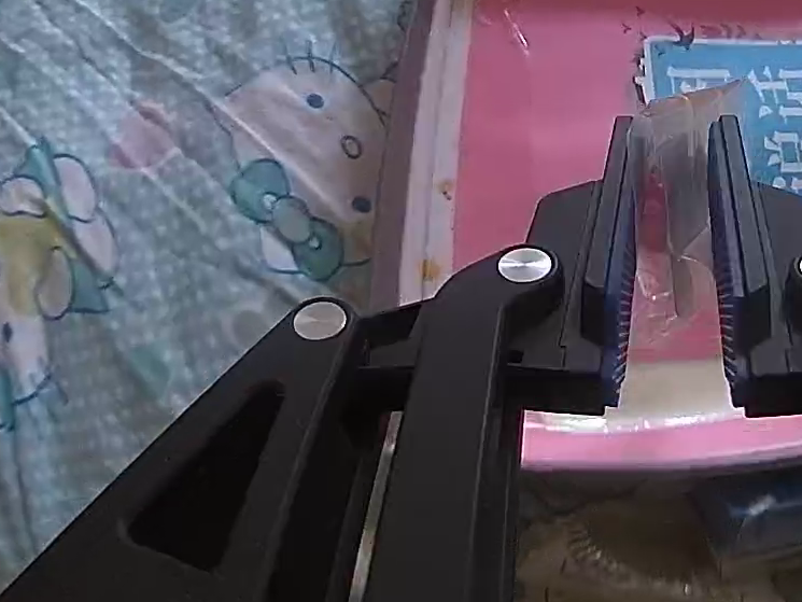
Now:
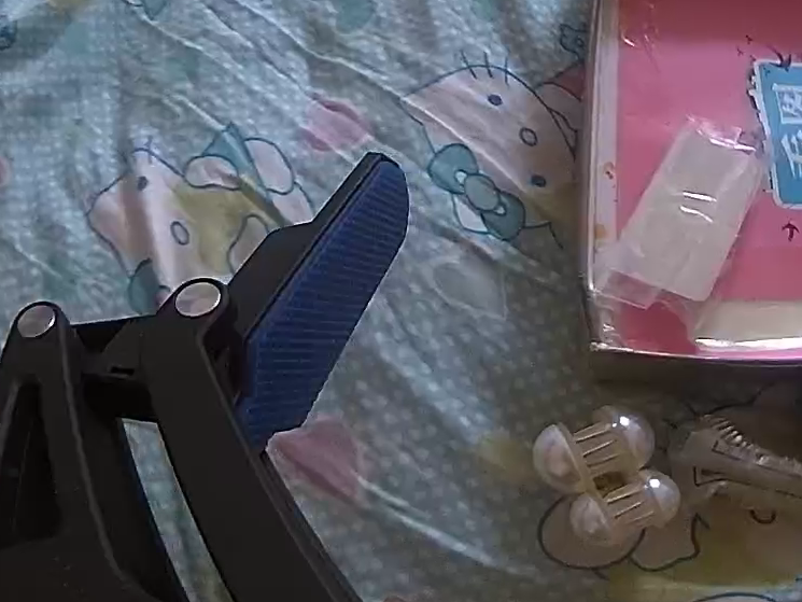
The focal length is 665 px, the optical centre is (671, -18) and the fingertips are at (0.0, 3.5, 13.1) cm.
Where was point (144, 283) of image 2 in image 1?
out of view
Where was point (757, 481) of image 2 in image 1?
out of view
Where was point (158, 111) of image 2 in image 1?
out of view
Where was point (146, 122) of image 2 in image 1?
out of view
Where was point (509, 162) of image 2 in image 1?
[327, 180]
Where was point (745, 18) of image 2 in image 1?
out of view
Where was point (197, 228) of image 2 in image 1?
[7, 262]
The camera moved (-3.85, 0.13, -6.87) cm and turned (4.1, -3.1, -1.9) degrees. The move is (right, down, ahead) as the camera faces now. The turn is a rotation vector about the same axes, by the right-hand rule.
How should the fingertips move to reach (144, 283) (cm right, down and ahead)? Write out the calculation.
In image 1: out of view, so can't triangulate
Depth by eye ≈ 17.0 cm
Right of the camera ≈ -19.7 cm
Down from the camera ≈ 11.3 cm
Offset = (right, down, depth) − fingertips = (-19.7, 11.3, 17.0) − (0.0, 3.5, 13.1) = (-19.7, 7.8, 3.9) cm
Is that point where the fingertips would close? no
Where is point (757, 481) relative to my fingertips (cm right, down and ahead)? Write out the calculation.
In image 1: out of view, so can't triangulate
Depth by eye ≈ 16.7 cm
Right of the camera ≈ 2.8 cm
Down from the camera ≈ 16.0 cm
Offset = (right, down, depth) − fingertips = (2.8, 16.0, 16.7) − (0.0, 3.5, 13.1) = (2.8, 12.5, 3.6) cm
Is that point where the fingertips would close? no
